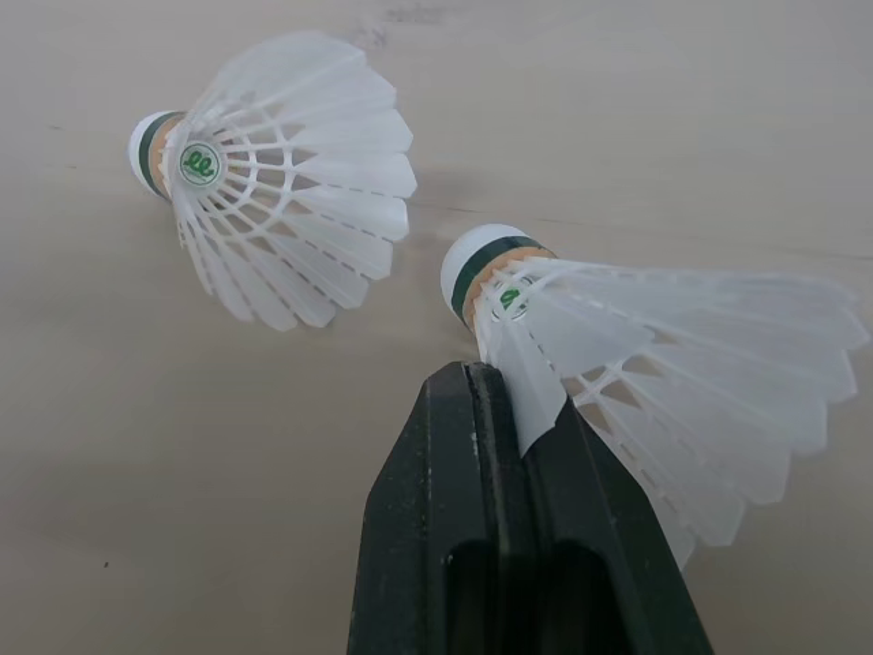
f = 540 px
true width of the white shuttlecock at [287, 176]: 66 mm
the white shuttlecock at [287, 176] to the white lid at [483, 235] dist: 56 mm
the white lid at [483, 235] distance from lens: 125 mm
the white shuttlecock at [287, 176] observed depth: 141 mm
